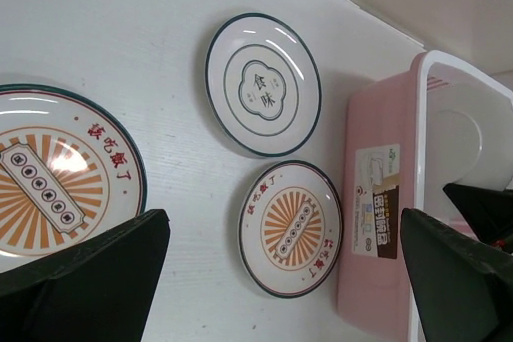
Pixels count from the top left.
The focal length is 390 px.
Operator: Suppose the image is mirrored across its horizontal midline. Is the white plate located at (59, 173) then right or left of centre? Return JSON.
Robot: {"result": "left"}
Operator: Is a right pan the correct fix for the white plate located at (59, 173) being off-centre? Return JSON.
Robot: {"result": "no"}
